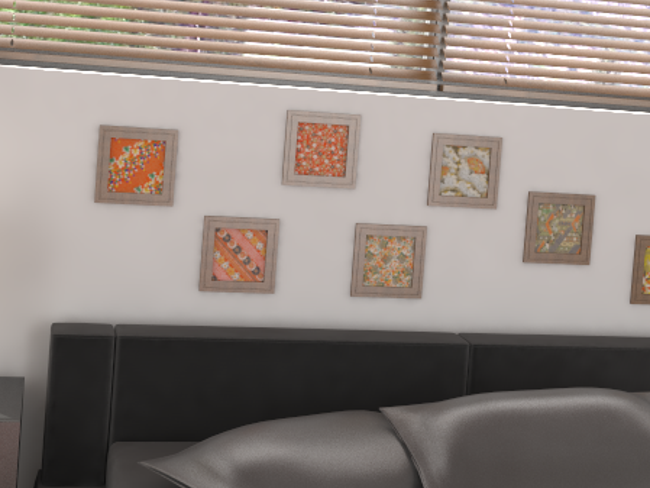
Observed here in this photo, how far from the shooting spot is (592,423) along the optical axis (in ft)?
9.64

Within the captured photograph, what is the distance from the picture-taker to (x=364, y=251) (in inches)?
138

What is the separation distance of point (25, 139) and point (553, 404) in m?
1.47

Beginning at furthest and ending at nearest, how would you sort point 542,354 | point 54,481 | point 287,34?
point 287,34 → point 542,354 → point 54,481

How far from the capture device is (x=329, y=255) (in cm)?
349

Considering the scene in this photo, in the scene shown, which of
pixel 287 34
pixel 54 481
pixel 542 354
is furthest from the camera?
pixel 287 34

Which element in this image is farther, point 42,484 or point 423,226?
point 423,226

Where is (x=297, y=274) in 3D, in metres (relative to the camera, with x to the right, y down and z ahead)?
(-0.07, 0.08, 3.48)

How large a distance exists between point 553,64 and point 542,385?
3.26 feet

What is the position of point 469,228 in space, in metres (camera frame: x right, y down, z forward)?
(0.40, -0.04, 3.56)

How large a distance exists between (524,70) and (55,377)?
5.36ft

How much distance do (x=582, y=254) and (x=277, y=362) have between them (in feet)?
3.11

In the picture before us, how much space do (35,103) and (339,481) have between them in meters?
1.26

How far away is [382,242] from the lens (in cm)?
351

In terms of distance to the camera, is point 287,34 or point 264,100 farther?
point 287,34

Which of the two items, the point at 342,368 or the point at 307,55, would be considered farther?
the point at 307,55

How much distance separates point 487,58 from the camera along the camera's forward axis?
149 inches

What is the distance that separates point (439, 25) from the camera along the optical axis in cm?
378

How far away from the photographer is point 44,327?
133 inches

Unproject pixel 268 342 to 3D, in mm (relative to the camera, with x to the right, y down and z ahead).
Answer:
(-141, 247, 3300)

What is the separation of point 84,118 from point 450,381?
1.17 metres

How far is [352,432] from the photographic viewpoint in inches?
116

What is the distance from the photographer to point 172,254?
134 inches
